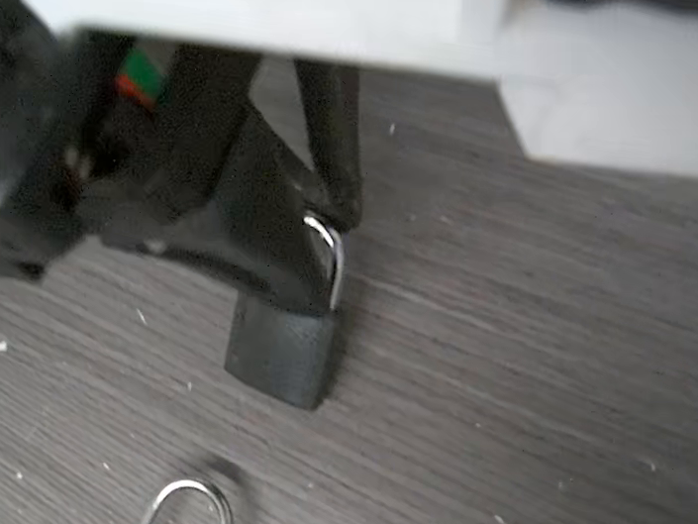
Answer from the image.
Along the camera's viewing axis, point (543, 435) is 18.4 centimetres out.
Point (543, 435) lies at a distance from point (644, 393) of about 2.6 centimetres.
Measured from the camera, the farther of point (369, 12) and point (319, 396) is point (319, 396).
The camera sees point (360, 399) at a depth of 19.7 centimetres.
Looking through the camera, point (355, 308) is about 20.6 centimetres away.
Measured from the camera, point (542, 330) is 19.3 centimetres away.
